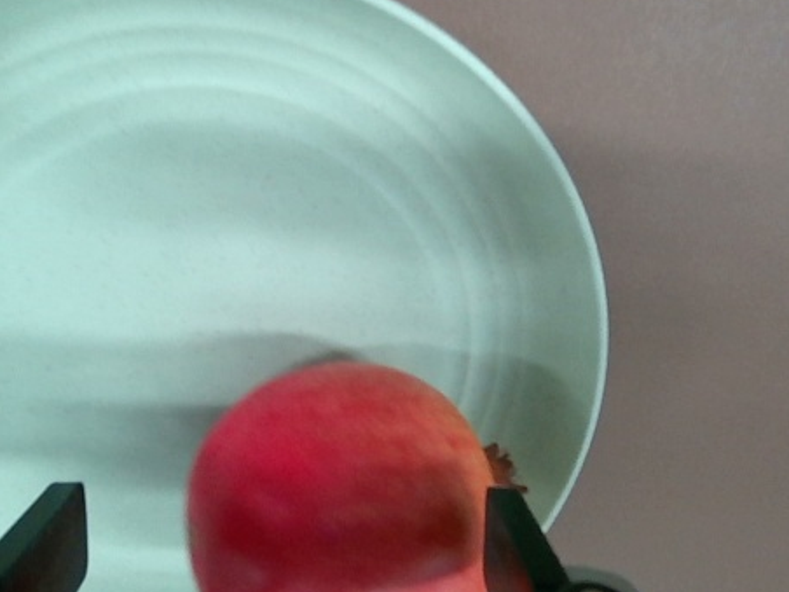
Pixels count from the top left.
Q: From the camera, how far is the round red pomegranate located at (341,516), in cm?
A: 14.3 centimetres
Q: What lateral offset do the fingertips have to make up to be aligned with the round red pomegranate located at (341,516), in cm?
A: Right by 1.2 centimetres
